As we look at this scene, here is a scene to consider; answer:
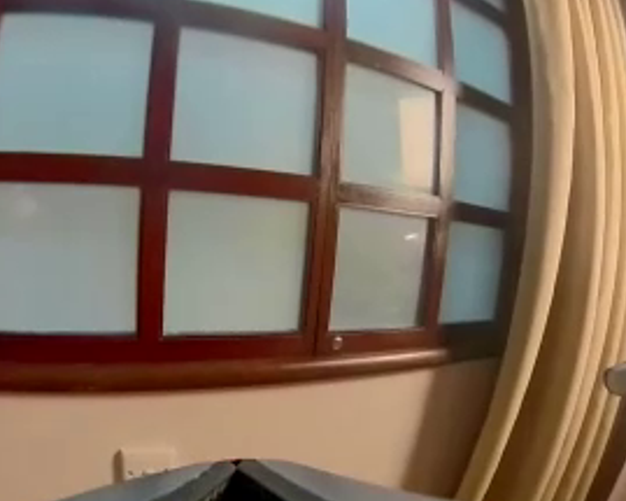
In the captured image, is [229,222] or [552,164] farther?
[552,164]

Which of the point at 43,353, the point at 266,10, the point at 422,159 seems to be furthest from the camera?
the point at 422,159

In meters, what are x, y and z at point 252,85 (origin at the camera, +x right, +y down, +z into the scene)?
(-0.087, -0.262, 0.527)

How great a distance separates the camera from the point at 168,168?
18.63 inches

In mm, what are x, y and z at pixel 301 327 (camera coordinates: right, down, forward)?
(-18, 132, 597)

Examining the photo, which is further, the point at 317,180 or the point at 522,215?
the point at 522,215

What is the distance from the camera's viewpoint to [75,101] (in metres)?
0.402

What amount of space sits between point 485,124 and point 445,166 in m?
0.185

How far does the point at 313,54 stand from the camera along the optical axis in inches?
22.59

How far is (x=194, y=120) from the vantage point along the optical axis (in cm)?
48.7

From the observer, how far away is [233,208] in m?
0.526

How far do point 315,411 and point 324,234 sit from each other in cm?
32.5

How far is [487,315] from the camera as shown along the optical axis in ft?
2.825

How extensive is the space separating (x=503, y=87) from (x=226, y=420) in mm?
982

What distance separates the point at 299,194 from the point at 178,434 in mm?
443

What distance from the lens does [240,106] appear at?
0.520 m

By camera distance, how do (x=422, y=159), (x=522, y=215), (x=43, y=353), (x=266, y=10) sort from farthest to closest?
(x=522, y=215)
(x=422, y=159)
(x=266, y=10)
(x=43, y=353)

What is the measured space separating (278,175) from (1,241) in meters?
0.425

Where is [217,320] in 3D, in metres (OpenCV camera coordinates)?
(-0.148, 0.110, 0.527)

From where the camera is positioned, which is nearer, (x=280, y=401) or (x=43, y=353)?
(x=43, y=353)

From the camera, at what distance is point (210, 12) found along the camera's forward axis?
19.05 inches

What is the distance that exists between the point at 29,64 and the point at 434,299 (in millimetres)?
829

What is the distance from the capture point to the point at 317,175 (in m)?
0.591
